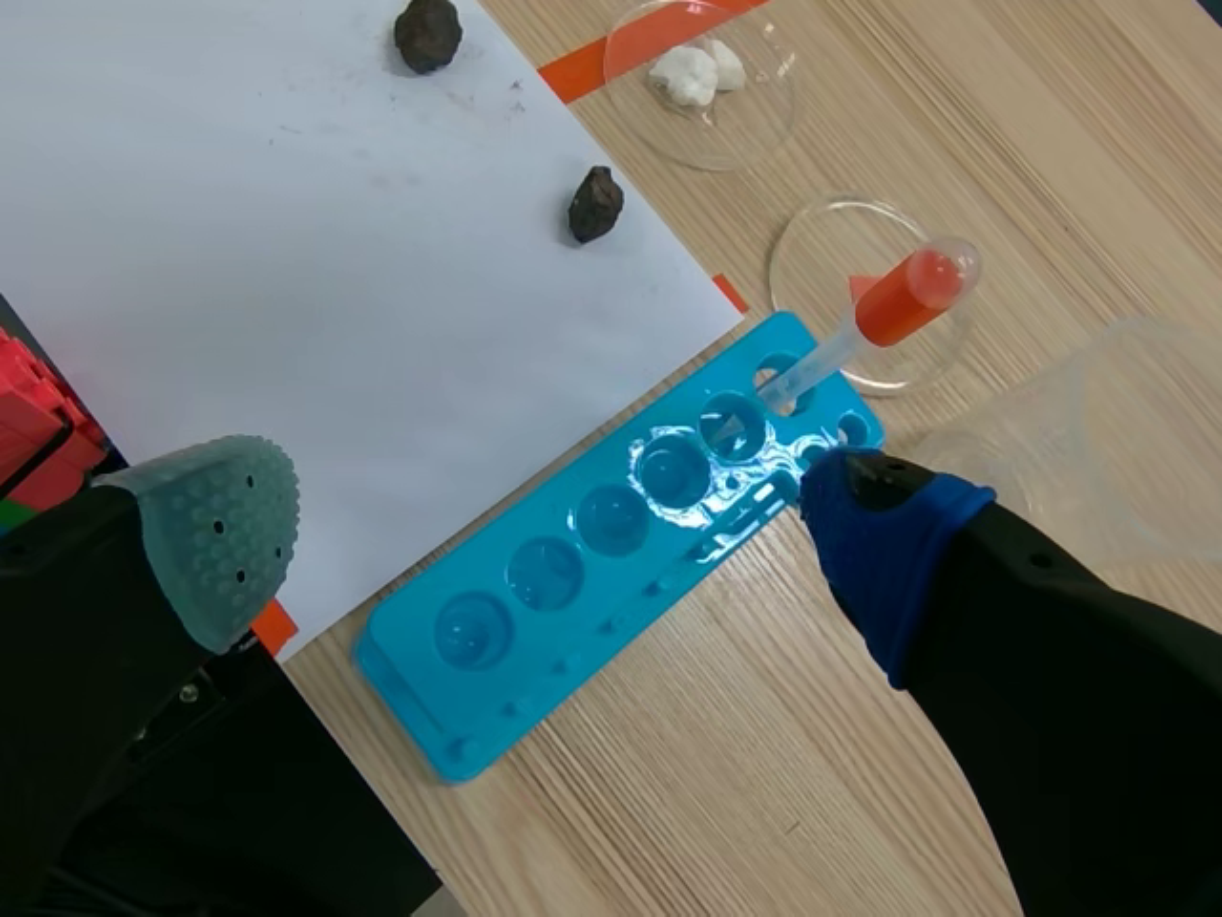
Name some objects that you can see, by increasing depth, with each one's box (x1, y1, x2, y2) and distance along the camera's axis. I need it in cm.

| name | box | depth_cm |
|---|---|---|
| plastic tube with red cap | [758, 237, 981, 411] | 15.1 |
| blue plastic test tube rack | [357, 313, 884, 781] | 19.7 |
| red plastic block | [0, 331, 105, 510] | 21.9 |
| white sheet of paper | [0, 0, 737, 653] | 26.7 |
| dark brown rock | [569, 166, 624, 245] | 28.4 |
| white rock | [649, 46, 718, 107] | 31.9 |
| white rock | [703, 38, 747, 92] | 33.1 |
| clear glass petri dish | [769, 195, 972, 395] | 33.1 |
| clear glass petri dish | [603, 0, 796, 172] | 33.4 |
| clear plastic beaker | [913, 319, 1222, 565] | 33.9 |

